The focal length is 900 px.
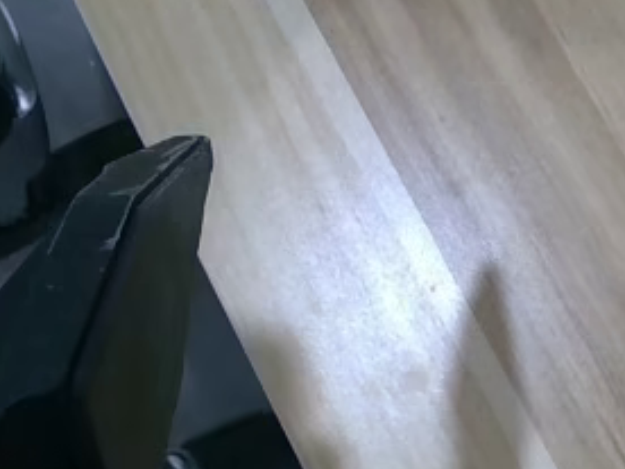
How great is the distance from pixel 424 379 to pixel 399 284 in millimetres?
23

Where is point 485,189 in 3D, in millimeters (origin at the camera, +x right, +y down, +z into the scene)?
(44, -12, 227)

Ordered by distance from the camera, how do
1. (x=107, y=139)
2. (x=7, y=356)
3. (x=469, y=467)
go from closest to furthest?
1. (x=7, y=356)
2. (x=469, y=467)
3. (x=107, y=139)

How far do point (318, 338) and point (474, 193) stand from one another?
5.3cm

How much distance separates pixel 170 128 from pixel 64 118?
629mm

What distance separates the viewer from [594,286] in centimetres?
22.3

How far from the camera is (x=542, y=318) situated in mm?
222

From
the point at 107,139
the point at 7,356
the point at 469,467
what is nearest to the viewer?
the point at 7,356

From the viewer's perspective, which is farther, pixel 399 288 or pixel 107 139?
pixel 107 139

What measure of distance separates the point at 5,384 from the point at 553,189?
17.2 cm

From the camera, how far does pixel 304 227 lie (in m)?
0.22

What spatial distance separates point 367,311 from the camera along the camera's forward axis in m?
0.22

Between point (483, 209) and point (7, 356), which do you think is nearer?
point (7, 356)

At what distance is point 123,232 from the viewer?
0.10 meters

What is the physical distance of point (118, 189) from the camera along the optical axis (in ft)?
0.34

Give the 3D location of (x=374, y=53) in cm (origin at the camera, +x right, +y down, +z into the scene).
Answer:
(1.7, -4.8, 23.2)

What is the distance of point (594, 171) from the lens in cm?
22.8

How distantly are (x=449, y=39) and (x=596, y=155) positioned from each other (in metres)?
0.05

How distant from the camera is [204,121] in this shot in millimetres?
228

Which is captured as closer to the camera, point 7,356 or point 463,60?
point 7,356

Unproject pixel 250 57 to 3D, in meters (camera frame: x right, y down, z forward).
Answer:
(-0.016, -0.046, 0.231)

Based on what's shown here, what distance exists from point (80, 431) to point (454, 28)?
0.18 meters

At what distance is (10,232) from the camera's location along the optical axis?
0.81m
